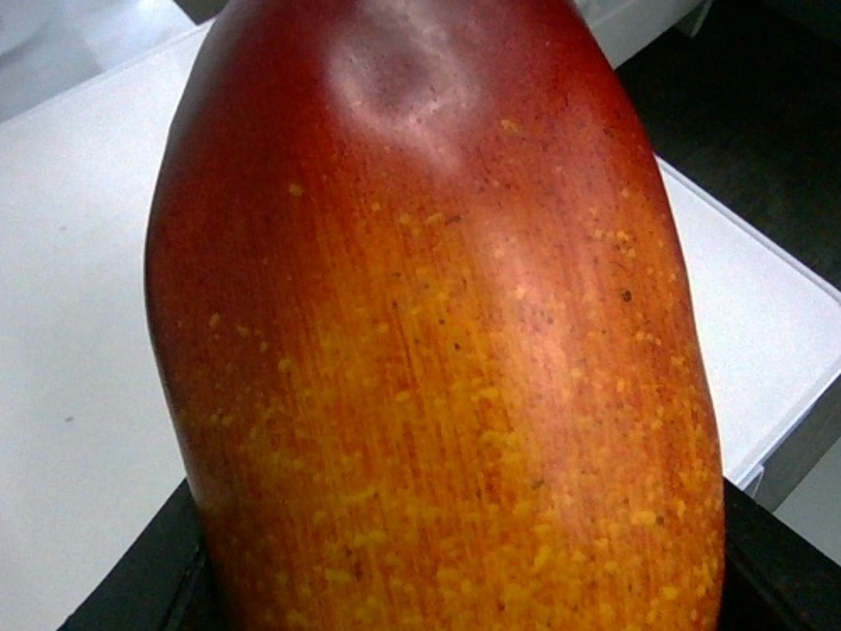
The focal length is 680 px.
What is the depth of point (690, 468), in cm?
7.0
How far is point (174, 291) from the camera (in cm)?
6.9
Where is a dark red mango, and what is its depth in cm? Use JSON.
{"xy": [444, 338], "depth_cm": 6.0}
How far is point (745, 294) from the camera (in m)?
0.262
